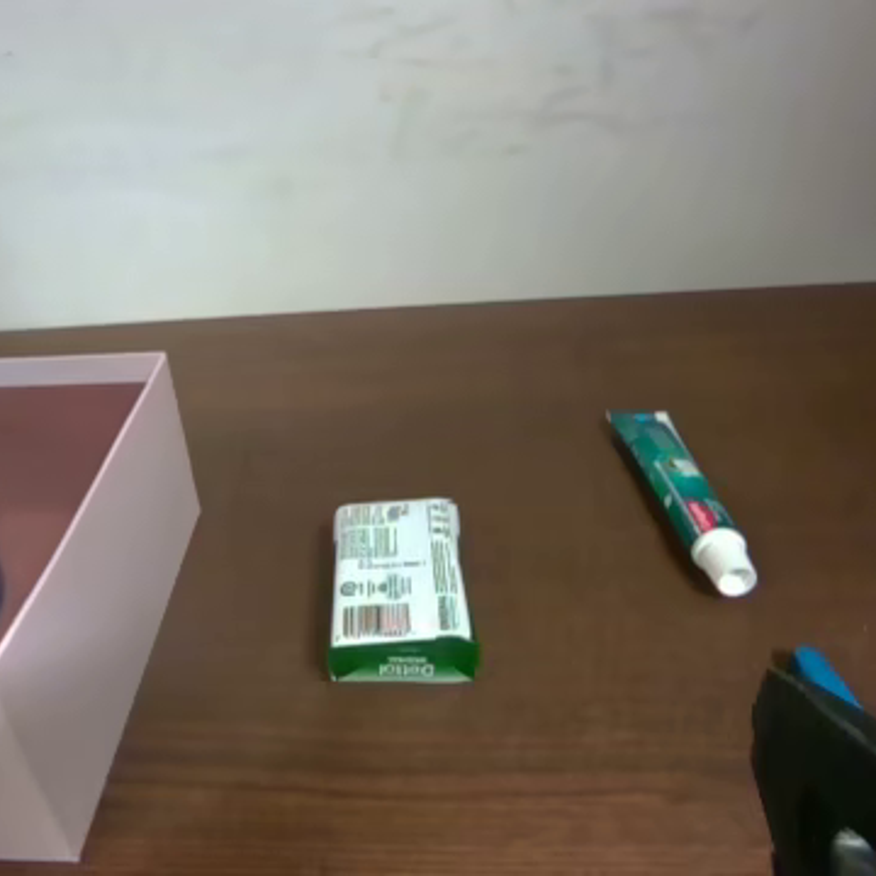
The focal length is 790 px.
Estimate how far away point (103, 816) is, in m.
0.270
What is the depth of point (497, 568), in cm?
35.8
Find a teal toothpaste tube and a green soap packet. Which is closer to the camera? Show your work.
Teal toothpaste tube: at (704, 524), depth ≈ 34.1 cm
Green soap packet: at (400, 641), depth ≈ 29.1 cm
Comparison: 29.1 < 34.1
Answer: green soap packet
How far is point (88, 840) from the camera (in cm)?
26.3
